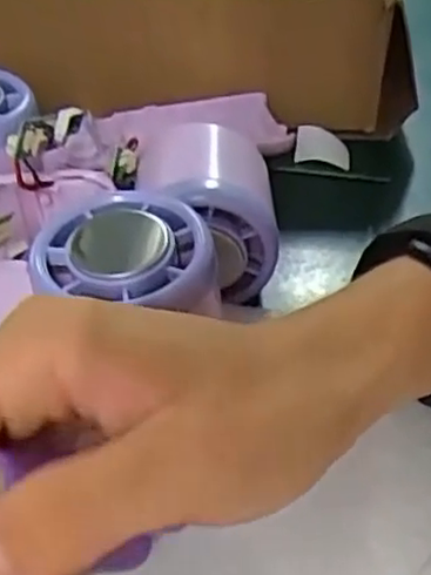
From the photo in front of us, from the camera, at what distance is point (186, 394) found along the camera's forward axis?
16.7cm

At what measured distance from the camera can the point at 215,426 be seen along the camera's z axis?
163mm

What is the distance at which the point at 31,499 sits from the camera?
0.504 feet

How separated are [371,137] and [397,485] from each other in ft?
0.73

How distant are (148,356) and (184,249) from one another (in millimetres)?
85

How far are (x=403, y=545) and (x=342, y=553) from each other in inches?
0.76

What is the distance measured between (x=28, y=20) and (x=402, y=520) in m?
0.28

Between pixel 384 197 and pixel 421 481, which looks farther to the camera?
pixel 384 197

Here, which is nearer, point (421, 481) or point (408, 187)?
point (421, 481)

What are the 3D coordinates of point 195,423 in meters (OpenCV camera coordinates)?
(-0.004, 0.028, 0.162)

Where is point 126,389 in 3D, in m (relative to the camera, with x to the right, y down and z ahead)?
(-0.019, 0.022, 0.171)

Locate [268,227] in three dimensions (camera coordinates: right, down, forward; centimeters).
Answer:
(2.0, -2.2, 29.5)

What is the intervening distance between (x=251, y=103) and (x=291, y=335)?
0.722 feet

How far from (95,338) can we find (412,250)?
0.366ft

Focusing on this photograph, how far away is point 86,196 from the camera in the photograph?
310mm

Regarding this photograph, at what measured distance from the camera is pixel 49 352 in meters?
0.17

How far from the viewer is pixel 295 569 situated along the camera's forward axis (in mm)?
223

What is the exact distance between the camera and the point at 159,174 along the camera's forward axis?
357 millimetres

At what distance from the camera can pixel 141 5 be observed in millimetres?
371

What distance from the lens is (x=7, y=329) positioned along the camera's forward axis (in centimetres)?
17.7
